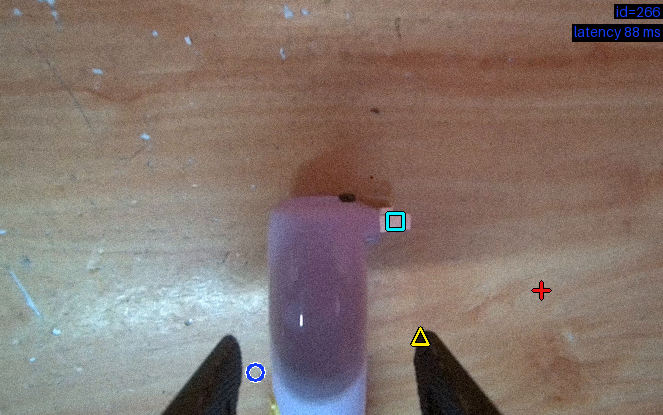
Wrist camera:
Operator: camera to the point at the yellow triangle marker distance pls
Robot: Roughly 0.099 meters
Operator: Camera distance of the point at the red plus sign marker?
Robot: Roughly 0.160 meters
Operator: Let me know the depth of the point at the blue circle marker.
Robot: Roughly 0.149 meters
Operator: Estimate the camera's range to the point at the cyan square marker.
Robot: Roughly 0.135 meters
